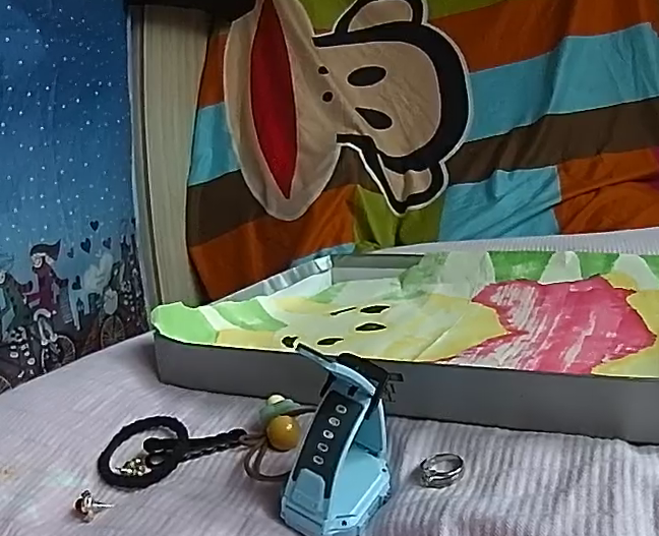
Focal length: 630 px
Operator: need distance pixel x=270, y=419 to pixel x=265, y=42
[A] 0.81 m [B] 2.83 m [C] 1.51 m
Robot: C
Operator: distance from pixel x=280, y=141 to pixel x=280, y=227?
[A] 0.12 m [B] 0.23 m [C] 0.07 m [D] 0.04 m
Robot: B
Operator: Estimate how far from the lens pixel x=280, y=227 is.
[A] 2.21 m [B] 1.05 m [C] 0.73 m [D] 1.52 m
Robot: D
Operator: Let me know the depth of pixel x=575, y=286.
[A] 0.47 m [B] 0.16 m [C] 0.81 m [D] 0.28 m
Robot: A
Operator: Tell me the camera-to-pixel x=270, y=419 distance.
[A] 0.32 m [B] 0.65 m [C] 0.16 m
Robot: A
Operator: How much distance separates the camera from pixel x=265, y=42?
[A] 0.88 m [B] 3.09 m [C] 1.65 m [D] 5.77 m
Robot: C
